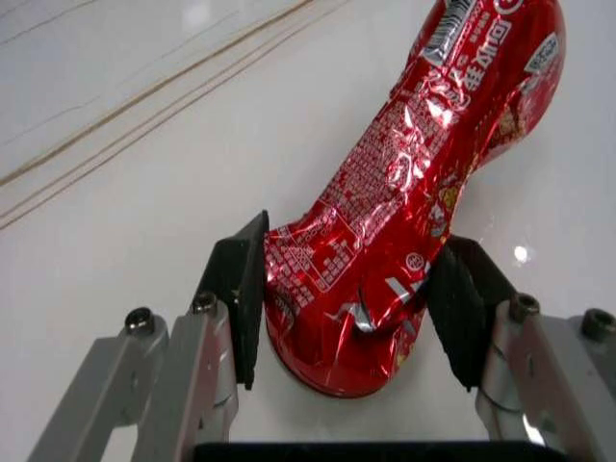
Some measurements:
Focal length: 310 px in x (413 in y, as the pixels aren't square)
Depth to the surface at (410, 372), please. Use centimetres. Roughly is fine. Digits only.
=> 12
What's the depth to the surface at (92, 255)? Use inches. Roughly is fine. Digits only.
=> 7
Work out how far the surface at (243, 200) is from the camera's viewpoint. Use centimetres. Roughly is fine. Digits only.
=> 17
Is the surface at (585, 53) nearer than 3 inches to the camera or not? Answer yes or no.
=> No
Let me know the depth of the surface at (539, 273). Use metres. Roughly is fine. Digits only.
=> 0.12
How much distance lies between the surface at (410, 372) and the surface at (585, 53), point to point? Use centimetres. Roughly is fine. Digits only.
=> 16
